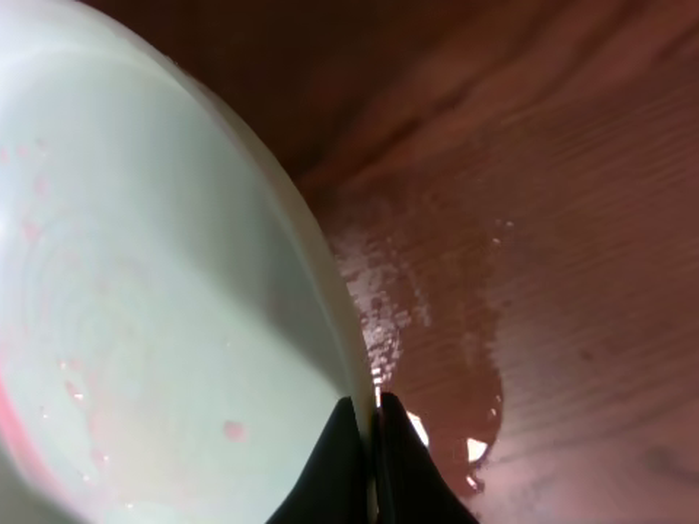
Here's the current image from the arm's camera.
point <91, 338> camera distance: 139 mm
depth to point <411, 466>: 65 mm
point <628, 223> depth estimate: 210 mm
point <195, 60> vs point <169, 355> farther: point <195, 60>
